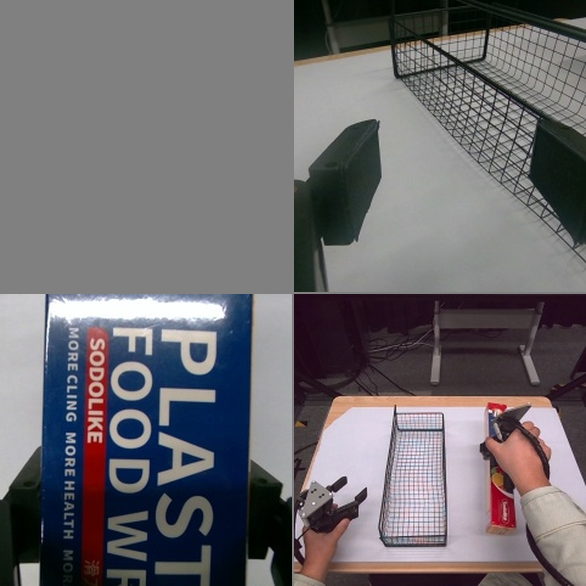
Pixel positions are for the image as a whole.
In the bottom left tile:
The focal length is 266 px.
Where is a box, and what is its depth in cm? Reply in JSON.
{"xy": [146, 445], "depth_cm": 5.7}
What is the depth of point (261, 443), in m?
0.201
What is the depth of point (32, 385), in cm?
21.3
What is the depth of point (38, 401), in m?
0.212
